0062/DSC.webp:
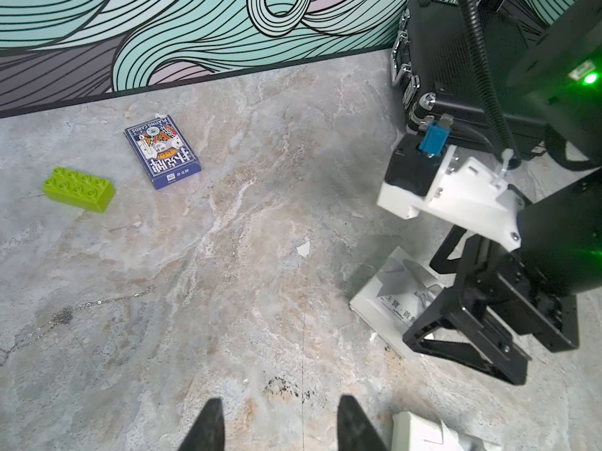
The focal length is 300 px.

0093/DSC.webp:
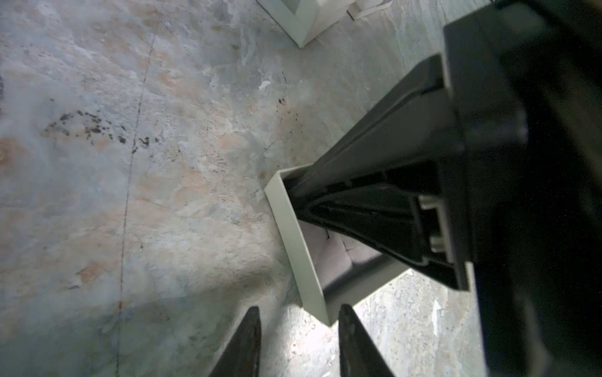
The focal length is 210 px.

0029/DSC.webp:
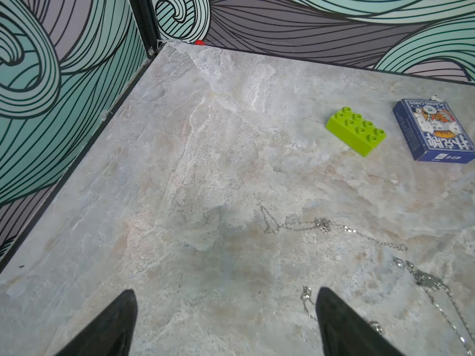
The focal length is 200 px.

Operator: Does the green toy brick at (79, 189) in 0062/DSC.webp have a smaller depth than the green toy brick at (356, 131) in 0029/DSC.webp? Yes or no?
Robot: no
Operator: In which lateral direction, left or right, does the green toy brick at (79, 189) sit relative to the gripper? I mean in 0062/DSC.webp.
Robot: left
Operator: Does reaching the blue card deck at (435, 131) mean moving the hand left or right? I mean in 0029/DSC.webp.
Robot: right
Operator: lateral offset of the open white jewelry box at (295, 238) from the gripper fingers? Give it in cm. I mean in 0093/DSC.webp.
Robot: left: 0.1cm
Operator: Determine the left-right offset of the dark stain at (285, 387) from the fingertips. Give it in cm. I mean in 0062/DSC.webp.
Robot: right: 0.4cm
